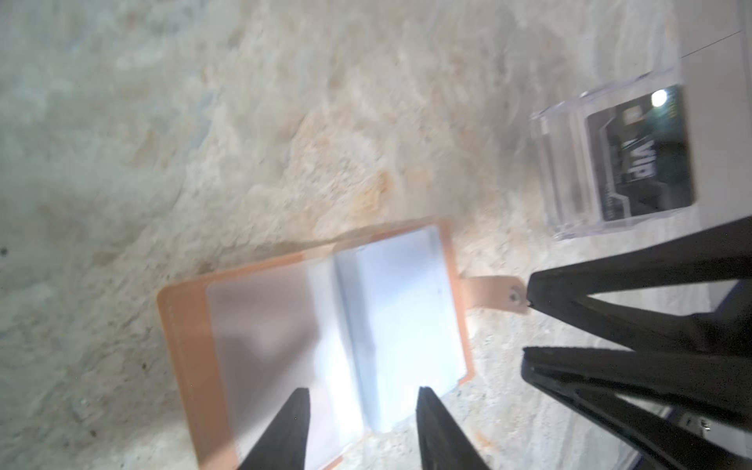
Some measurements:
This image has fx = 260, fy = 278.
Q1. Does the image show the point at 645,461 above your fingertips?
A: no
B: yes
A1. A

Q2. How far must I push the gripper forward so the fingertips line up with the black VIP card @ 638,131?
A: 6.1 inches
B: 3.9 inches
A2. A

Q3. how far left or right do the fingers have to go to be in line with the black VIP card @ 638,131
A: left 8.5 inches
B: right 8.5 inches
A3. B

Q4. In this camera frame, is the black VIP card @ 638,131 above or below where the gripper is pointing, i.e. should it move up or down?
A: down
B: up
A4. B

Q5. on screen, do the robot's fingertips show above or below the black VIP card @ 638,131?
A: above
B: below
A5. B

